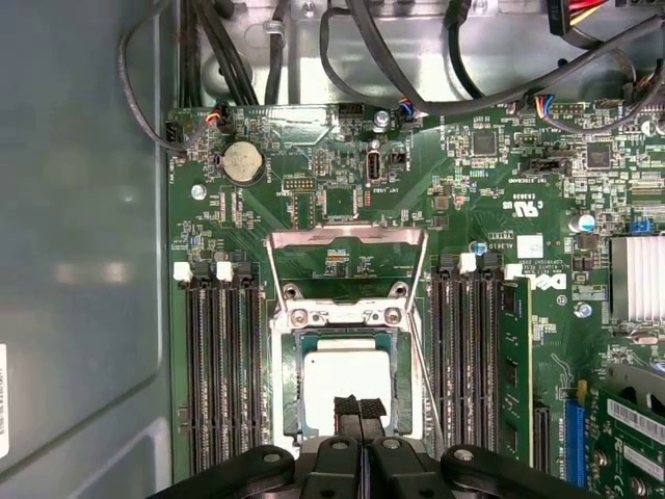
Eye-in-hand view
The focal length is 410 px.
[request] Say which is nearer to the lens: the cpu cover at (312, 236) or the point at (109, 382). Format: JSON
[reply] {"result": "point at (109, 382)"}
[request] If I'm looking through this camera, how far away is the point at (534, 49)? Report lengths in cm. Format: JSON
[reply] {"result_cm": 22.2}
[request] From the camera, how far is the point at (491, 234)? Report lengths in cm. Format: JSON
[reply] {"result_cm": 20.9}
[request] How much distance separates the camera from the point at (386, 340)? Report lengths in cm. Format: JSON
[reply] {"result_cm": 20.4}
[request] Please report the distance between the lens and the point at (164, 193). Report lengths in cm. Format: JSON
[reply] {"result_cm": 21.0}
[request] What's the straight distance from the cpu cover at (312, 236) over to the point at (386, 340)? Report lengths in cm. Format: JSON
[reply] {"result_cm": 6.3}
